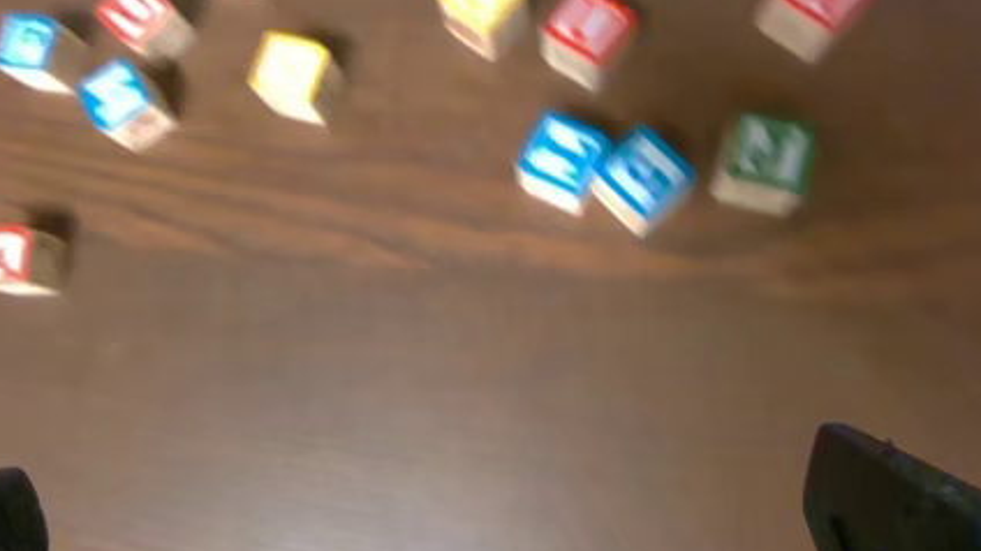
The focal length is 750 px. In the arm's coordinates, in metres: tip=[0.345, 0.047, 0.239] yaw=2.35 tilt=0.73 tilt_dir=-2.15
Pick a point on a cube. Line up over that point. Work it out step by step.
Cube: at (815, 1)
Spot straight below the gripper: (506, 471)
Gap right in the picture ≈ 0.139 m
Gap up in the picture ≈ 0.195 m
Picture right, in the arm's axes = (cos(yaw), sin(yaw)) = (cos(2.35), sin(2.35)) = (-0.703, 0.711)
Picture up, in the arm's axes = (-sin(yaw), cos(yaw)) = (-0.711, -0.703)
Move = gap right × picture right + gap up × picture up = 0.139 × (-0.703, 0.711) + 0.195 × (-0.711, -0.703) = (-0.236, -0.038) m
Target = tip + move = (0.345, 0.047) + (-0.236, -0.038) = (0.109, 0.009) m
Distance to move = √((-0.236)² + (-0.038)²) = 0.239 m
Already lined up (within 0.02 m)? 0.239 ≥ 0.02, so no
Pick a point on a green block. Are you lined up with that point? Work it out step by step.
Green block: at (769, 147)
Spot straight below the gripper: (506, 471)
Gap right in the picture ≈ 0.113 m
Gap up in the picture ≈ 0.130 m
Picture right, in the arm's axes = (cos(yaw), sin(yaw)) = (cos(2.35), sin(2.35)) = (-0.703, 0.711)
Picture up, in the arm's axes = (-sin(yaw), cos(yaw)) = (-0.711, -0.703)
Move = gap right × picture right + gap up × picture up = 0.113 × (-0.703, 0.711) + 0.130 × (-0.711, -0.703) = (-0.172, -0.011) m
Target = tip + move = (0.345, 0.047) + (-0.172, -0.011) = (0.173, 0.036) m
Distance to move = √((-0.172)² + (-0.011)²) = 0.172 m
Lined up (within 0.02 m)? 0.172 ≥ 0.02, so no
